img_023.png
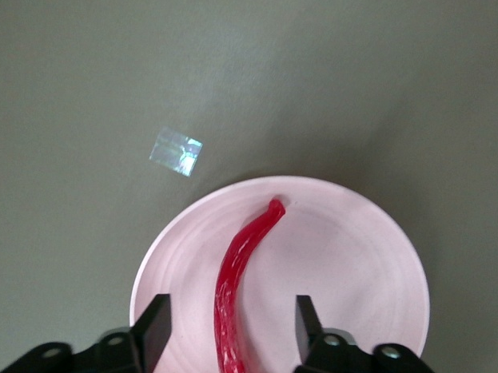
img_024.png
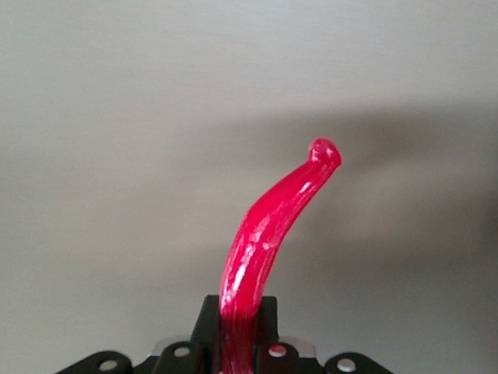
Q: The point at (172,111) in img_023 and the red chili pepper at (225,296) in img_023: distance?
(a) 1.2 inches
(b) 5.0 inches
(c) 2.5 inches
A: (b) 5.0 inches
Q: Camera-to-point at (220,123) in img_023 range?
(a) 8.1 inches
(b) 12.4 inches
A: (a) 8.1 inches
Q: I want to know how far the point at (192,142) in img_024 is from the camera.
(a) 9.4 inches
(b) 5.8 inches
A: (a) 9.4 inches
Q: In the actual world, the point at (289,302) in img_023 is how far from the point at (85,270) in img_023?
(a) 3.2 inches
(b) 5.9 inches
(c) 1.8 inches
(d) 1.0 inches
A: (b) 5.9 inches
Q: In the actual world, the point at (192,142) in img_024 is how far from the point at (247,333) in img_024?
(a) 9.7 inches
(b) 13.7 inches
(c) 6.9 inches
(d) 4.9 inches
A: (d) 4.9 inches
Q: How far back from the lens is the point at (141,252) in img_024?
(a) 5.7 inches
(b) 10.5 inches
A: (b) 10.5 inches
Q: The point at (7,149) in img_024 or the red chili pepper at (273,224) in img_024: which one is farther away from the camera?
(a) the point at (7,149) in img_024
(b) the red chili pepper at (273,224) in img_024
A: (a) the point at (7,149) in img_024
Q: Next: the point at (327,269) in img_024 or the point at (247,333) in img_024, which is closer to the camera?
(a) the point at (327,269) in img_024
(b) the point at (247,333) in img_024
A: (b) the point at (247,333) in img_024
